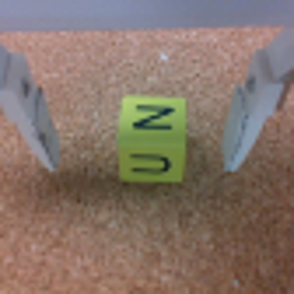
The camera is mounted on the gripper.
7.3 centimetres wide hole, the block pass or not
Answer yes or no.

Yes.

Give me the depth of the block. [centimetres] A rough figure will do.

Its depth is about 18 centimetres.

